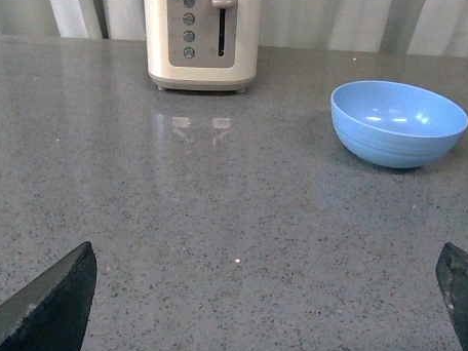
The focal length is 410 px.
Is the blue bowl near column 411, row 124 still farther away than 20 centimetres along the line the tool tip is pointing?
yes
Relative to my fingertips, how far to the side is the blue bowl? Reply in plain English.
Looks like 20.5 centimetres right.
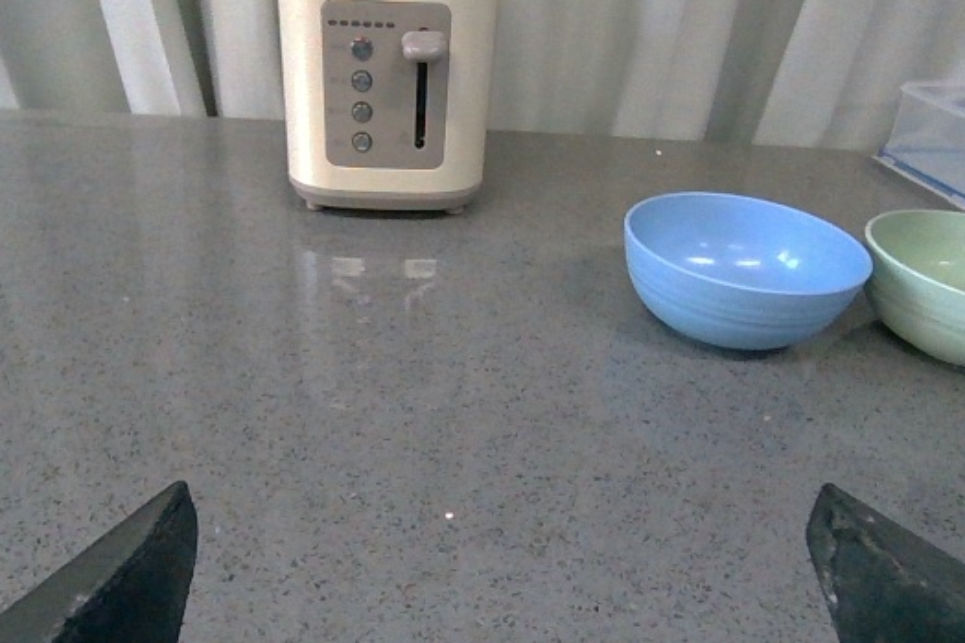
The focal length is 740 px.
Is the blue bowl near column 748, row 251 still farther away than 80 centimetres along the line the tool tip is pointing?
no
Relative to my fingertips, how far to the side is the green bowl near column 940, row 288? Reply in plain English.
Looks like 26.0 centimetres right.
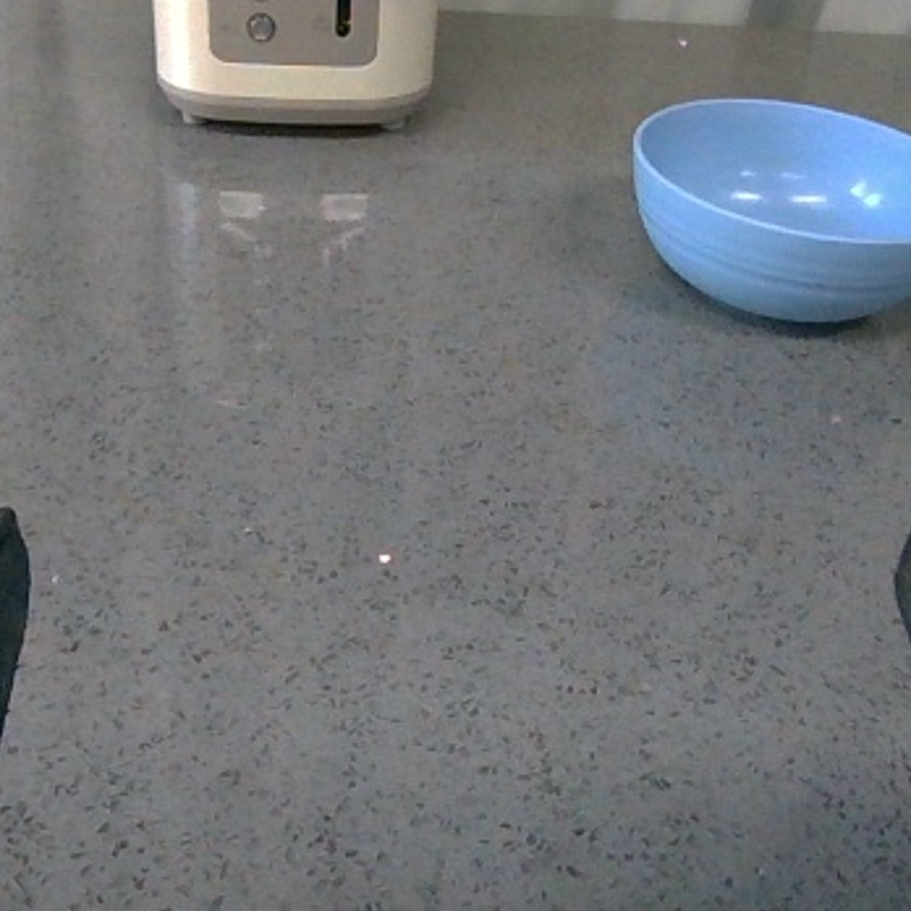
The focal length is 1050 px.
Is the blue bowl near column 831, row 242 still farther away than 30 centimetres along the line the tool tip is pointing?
no
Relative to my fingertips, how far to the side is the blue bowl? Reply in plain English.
Looks like 15.7 centimetres right.
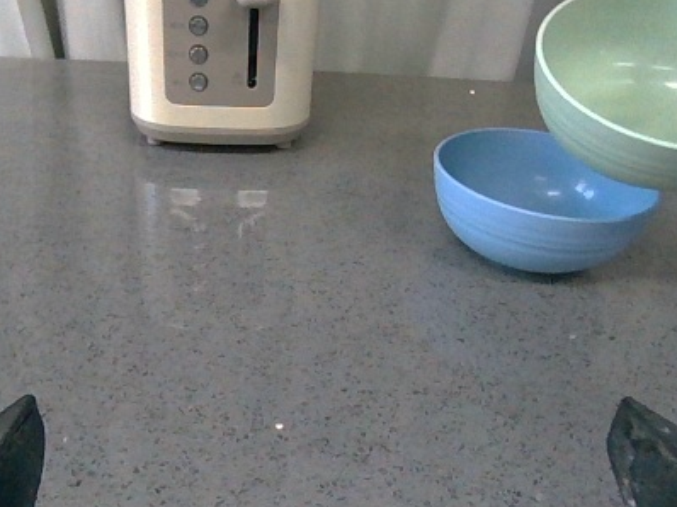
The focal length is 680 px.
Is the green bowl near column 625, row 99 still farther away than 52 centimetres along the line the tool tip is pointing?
no
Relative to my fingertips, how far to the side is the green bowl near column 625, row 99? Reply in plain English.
Looks like 21.2 centimetres right.
